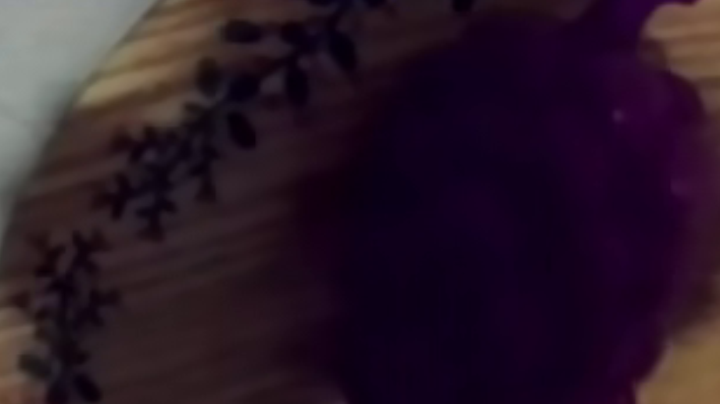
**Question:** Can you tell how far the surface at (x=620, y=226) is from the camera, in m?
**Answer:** 0.139 metres

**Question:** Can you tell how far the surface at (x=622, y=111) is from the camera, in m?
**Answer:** 0.139 metres

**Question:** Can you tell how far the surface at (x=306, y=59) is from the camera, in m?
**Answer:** 0.172 metres

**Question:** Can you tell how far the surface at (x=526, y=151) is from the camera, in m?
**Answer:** 0.140 metres

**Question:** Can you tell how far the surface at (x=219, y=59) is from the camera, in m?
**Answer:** 0.171 metres

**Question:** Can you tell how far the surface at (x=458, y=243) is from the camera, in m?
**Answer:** 0.144 metres

